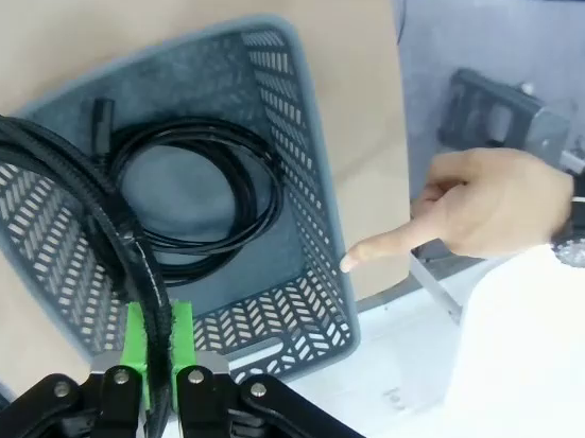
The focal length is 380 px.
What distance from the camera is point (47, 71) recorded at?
0.852ft

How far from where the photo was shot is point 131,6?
0.260 meters

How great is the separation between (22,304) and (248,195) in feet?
0.945

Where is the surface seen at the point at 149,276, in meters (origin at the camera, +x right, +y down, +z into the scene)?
(-0.045, 0.018, 0.114)

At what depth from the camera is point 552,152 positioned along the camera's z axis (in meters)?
1.169

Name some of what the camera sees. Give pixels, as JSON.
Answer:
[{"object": "coiled cable", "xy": [99, 200]}]

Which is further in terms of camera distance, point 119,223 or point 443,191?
point 443,191

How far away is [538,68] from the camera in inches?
55.48

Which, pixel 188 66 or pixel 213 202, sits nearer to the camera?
pixel 188 66

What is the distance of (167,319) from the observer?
0.119 meters

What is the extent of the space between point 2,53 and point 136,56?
0.176 metres

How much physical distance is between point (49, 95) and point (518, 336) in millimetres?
890

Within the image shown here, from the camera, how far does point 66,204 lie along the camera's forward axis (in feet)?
1.045

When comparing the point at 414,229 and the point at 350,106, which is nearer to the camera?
the point at 414,229

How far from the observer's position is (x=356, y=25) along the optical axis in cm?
32.3

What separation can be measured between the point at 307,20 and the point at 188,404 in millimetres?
317

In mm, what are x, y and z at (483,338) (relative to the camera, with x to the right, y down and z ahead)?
(376, 233, 666)

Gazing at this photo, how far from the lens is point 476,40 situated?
4.210 feet
